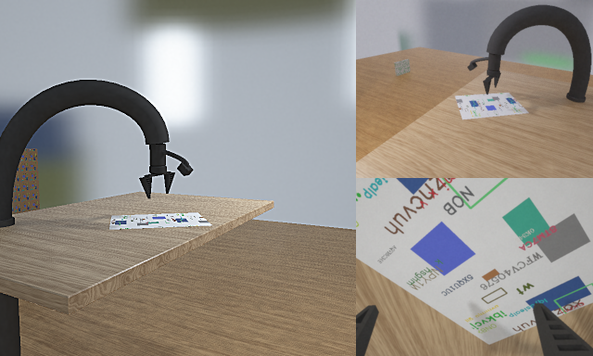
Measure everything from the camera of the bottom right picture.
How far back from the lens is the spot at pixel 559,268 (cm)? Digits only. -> 19.9
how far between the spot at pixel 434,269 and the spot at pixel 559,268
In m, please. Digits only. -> 0.121
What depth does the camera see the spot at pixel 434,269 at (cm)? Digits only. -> 20.3
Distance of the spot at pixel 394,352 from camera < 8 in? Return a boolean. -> False
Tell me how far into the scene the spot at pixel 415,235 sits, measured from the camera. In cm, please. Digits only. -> 17.9
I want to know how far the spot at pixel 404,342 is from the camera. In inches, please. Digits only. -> 11.5
